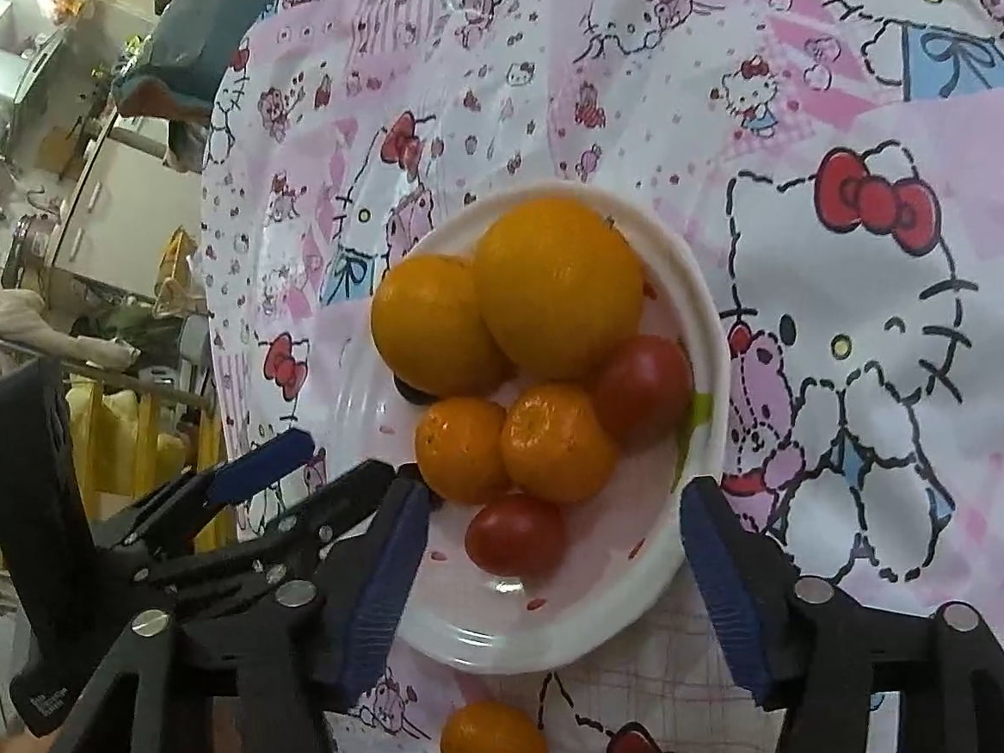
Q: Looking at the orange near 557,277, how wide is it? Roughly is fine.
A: 5 centimeters.
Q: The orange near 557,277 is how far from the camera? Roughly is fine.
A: 16 centimeters.
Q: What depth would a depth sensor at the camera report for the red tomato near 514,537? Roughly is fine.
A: 18 centimeters.
